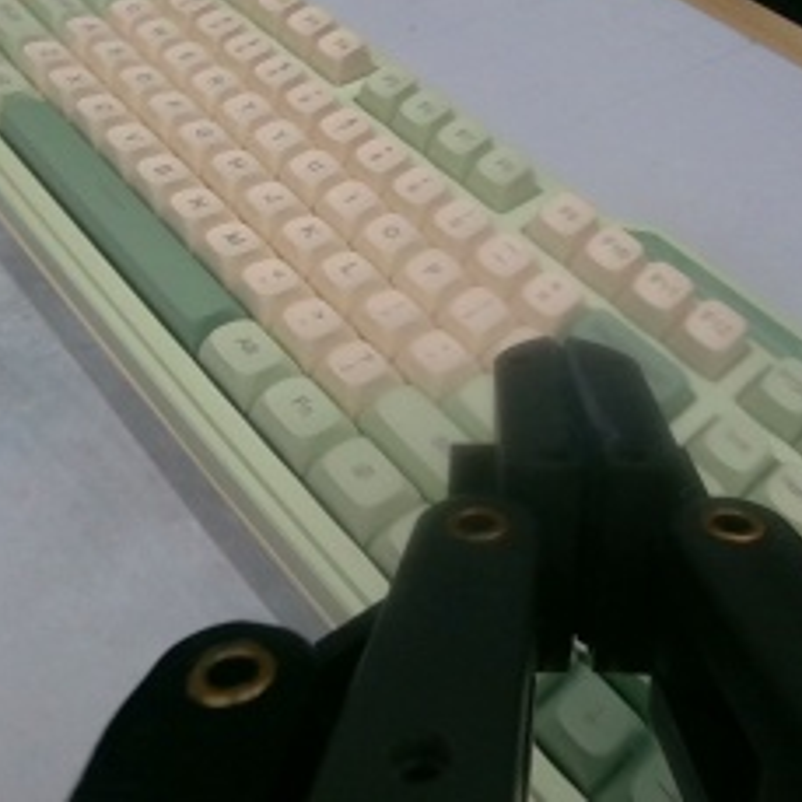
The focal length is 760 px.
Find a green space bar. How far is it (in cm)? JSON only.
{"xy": [173, 285], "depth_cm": 20.2}
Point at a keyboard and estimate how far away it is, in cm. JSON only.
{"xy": [302, 243], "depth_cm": 21.6}
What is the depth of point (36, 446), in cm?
19.6
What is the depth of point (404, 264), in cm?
22.1
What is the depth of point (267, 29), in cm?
28.8
